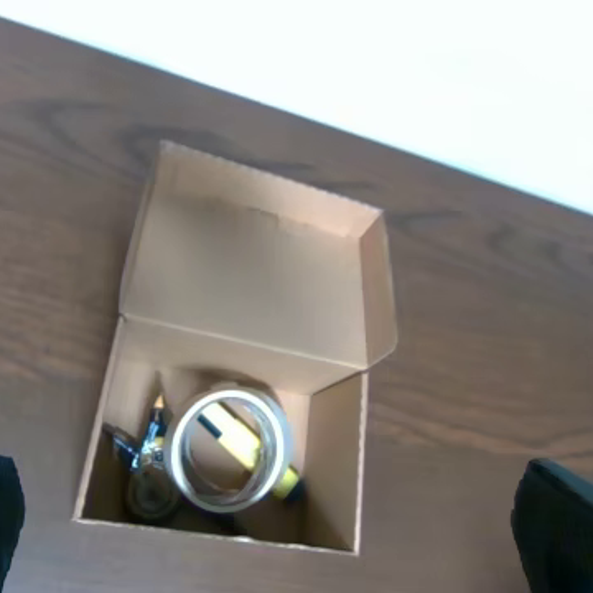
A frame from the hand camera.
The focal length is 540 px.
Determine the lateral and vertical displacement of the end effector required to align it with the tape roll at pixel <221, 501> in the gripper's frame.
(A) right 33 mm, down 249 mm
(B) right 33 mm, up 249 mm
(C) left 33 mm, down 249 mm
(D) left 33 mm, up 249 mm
C
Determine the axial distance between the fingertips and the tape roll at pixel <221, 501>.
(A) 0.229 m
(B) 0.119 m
A
